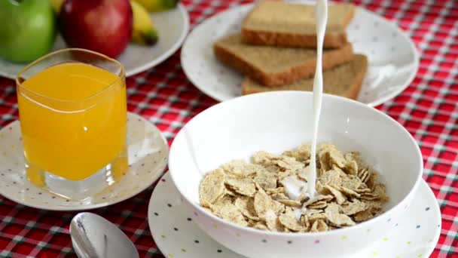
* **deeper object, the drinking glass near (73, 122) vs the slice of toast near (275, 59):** The slice of toast.
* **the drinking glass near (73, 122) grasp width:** 0.065m.
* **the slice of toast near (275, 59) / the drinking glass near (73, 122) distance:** 0.205m.
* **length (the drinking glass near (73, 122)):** 0.093m.
